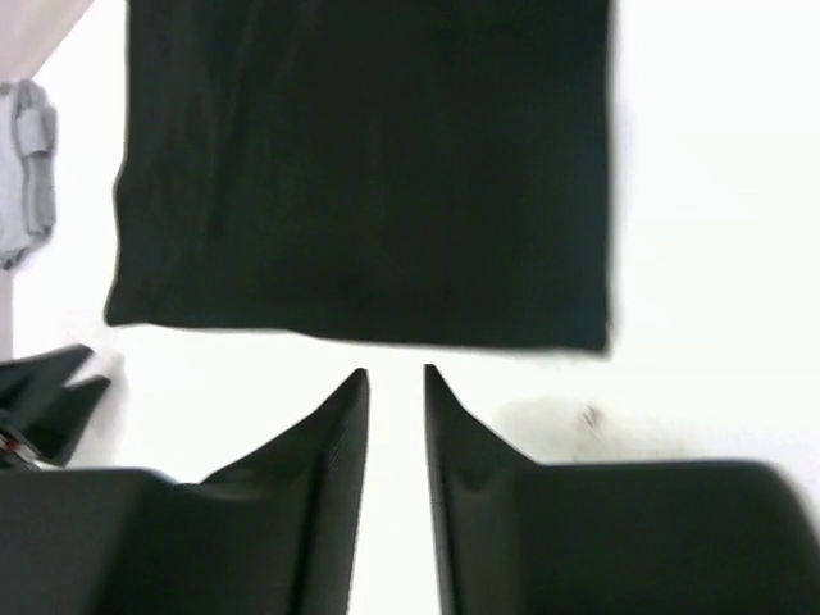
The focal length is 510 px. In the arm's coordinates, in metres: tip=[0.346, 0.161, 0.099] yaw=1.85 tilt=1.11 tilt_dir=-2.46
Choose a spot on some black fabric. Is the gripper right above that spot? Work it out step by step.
Black fabric: at (351, 169)
Spot straight below the gripper: (521, 370)
Gap right in the image ≈ -0.092 m
Gap up in the image ≈ 0.108 m
Image right, in the arm's axes = (cos(yaw), sin(yaw)) = (cos(1.85), sin(1.85)) = (-0.276, 0.961)
Image up, in the arm's axes = (-sin(yaw), cos(yaw)) = (-0.961, -0.276)
Move = gap right * image right + gap up * image up = -0.092 * (-0.276, 0.961) + 0.108 * (-0.961, -0.276) = (-0.078, -0.118) m
Target = tip + move = (0.346, 0.161) + (-0.078, -0.118) = (0.268, 0.043) m
Length of the move = sqrt((-0.078)^2 + (-0.118)^2) = 0.141 m
Lined up (within 0.02 m)? 0.141 >= 0.02, so no
